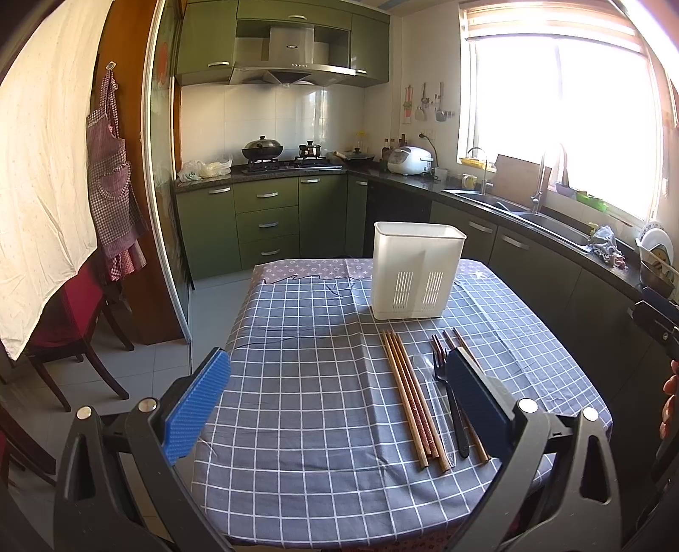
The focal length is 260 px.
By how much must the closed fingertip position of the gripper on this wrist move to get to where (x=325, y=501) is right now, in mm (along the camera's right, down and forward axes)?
(-11, 183, 55)

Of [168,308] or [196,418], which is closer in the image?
[196,418]

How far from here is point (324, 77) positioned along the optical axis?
5.473 ft

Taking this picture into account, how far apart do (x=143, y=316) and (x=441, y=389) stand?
4.894ft

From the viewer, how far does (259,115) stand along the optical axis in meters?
1.849

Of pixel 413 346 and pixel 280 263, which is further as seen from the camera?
pixel 280 263

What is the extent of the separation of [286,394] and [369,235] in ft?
5.351

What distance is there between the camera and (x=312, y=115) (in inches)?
80.68

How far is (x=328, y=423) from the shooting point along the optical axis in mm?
272

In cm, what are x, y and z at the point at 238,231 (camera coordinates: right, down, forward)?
(-70.2, -33.4, 175.0)

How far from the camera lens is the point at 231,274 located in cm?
190.1

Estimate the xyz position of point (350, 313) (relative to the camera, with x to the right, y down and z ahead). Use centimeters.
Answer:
(2.3, 6.3, 46.4)

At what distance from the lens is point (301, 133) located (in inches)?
82.25

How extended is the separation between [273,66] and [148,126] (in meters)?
1.103

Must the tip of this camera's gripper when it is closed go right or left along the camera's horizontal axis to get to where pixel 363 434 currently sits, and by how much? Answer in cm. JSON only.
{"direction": "right", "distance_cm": 3.0}

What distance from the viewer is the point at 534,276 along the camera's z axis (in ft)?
2.600

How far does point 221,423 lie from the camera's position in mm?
257

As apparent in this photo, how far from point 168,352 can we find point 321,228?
142.5 centimetres

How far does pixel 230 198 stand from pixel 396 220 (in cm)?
109.9

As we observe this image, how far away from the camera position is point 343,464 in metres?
0.225

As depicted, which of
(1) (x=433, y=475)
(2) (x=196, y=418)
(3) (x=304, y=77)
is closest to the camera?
(2) (x=196, y=418)

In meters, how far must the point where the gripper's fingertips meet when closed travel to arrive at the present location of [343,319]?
0.320

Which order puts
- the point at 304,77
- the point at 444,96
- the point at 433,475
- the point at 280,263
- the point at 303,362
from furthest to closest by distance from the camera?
the point at 304,77
the point at 444,96
the point at 280,263
the point at 303,362
the point at 433,475

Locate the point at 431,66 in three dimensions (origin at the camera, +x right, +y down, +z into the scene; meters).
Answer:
(0.734, -1.642, 1.435)

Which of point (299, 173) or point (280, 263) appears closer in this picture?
point (280, 263)

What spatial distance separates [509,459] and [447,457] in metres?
0.248

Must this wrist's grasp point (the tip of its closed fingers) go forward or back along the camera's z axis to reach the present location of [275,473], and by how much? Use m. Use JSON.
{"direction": "forward", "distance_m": 0.080}
